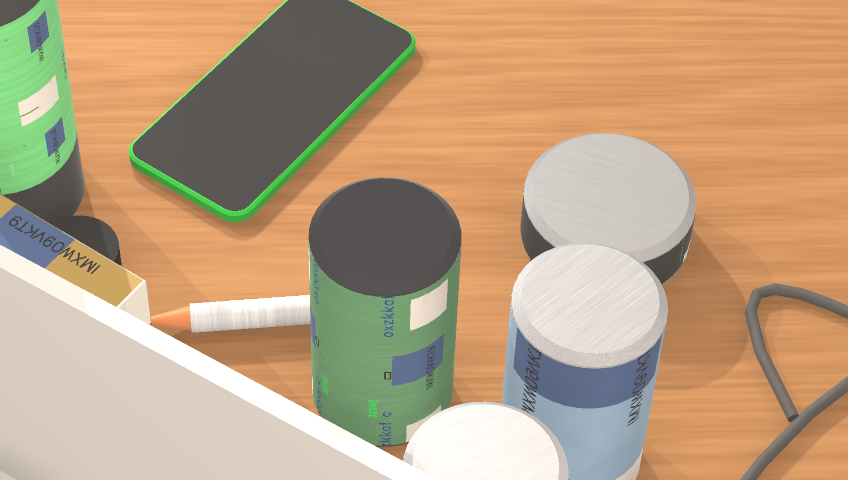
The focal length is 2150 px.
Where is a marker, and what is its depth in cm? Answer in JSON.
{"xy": [237, 314], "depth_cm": 103.0}
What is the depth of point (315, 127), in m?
1.114
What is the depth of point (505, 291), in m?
1.059
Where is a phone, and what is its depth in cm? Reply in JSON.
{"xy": [271, 104], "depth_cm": 112.3}
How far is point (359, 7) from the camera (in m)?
1.171
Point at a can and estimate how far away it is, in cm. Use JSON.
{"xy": [383, 307], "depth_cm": 91.3}
